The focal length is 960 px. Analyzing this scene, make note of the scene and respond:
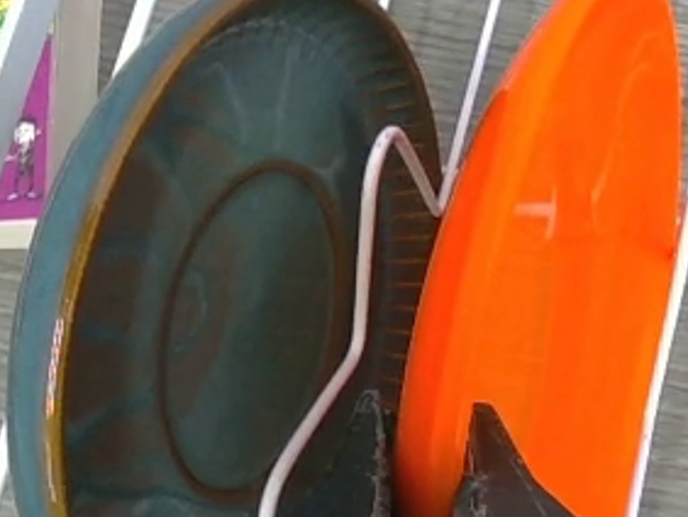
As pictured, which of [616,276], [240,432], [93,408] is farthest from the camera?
[616,276]

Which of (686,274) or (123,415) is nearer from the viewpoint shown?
(123,415)

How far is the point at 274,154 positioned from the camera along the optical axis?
0.594 ft

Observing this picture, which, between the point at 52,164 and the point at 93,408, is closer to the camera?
the point at 93,408

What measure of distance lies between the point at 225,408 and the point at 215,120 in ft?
0.172

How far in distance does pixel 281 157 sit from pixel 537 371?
2.61 inches

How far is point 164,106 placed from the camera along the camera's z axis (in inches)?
5.92

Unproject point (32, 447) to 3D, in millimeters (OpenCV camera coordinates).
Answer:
(-40, 25, 129)

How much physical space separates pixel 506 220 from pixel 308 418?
9.2 centimetres

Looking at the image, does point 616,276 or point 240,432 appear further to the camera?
point 616,276

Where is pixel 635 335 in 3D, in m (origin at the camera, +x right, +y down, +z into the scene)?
(0.070, 0.018, 0.223)

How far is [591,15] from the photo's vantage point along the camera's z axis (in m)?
0.138

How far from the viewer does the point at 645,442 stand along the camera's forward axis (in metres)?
0.232

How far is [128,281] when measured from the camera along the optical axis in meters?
0.155

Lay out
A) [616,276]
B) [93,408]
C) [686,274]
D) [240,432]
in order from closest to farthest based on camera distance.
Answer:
1. [93,408]
2. [240,432]
3. [616,276]
4. [686,274]

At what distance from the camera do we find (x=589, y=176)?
0.639 feet

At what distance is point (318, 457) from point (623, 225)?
8.5 cm

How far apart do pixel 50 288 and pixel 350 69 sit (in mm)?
85

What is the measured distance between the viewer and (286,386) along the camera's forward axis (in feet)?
0.619

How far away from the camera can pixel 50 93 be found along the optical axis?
0.253 metres

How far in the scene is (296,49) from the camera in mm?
178

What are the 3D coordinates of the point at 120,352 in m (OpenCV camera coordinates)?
(-0.035, 0.015, 0.158)

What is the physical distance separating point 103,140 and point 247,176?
0.150 ft
